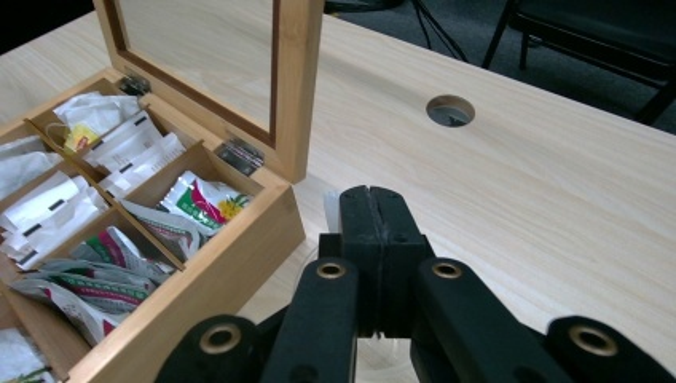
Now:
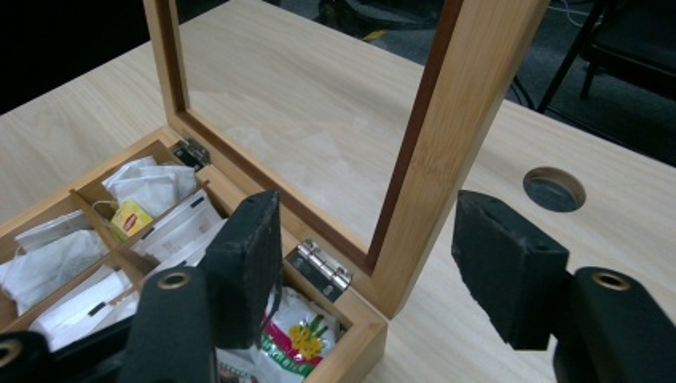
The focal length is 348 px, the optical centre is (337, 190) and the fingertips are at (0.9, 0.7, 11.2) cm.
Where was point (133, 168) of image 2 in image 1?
[81, 99]
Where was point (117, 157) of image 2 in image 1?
[65, 93]
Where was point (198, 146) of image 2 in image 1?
[139, 78]
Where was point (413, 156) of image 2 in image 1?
[279, 31]
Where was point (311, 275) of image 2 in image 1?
[234, 162]
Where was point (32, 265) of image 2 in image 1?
out of view
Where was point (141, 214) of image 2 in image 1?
[91, 136]
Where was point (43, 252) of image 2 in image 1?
[4, 165]
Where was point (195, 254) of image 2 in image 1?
[141, 166]
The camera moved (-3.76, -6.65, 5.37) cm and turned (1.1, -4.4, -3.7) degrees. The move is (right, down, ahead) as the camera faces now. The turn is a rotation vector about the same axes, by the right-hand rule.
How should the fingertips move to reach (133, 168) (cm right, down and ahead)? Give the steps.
Match in image 1: (81, 99)
Lens distortion: small
Corrected for the turn = (81, 99) rotated by (-1.1, 4.4, 3.7) degrees = (127, 96)
Shift in y = 96 − 168 = -72 px
Pixels from centre = 96 − 190 = -94 px
Depth = (focal length × move down − pixels from centre × move ahead) ÷ shift = (348 × (-6.65) − (-94) × 5.37) ÷ (-72) = (-2314.2 − (-504.78)) ÷ (-72) = -1809.42 ÷ (-72) = 25.1 cm
Right of the camera = (x − centre x) × depth ÷ focal length = (133 − 337) × 25.1 ÷ 348 = -14.7 cm
Down from the camera = (y − centre y) × depth ÷ focal length = (168 − 190) × 25.1 ÷ 348 = -1.6 cm
From the fingertips = (right, down, depth) − fingertips = (-14.7, -1.6, 25.1) − (0.9, 0.7, 11.2) = (-15.6, -2.3, 13.9) cm
Between the fingers? no
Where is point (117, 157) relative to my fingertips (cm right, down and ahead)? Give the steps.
Match in image 1: (65, 93)
Lens distortion: small
Corrected for the turn = (65, 93) rotated by (-1.1, 4.4, 3.7) degrees = (113, 90)
Shift in y = 90 − 157 = -67 px
Pixels from centre = 90 − 190 = -100 px
Depth = (focal length × move down − pixels from centre × move ahead) ÷ shift = (348 × (-6.65) − (-100) × 5.37) ÷ (-67) = (-2314.2 − (-537)) ÷ (-67) = -1777.2 ÷ (-67) = 26.5 cm
Right of the camera ≈ -17.0 cm
Down from the camera ≈ -2.6 cm
From the fingertips = (right, down, depth) − fingertips = (-17.0, -2.6, 26.5) − (0.9, 0.7, 11.2) = (-17.9, -3.3, 15.3) cm
Between the fingers? no
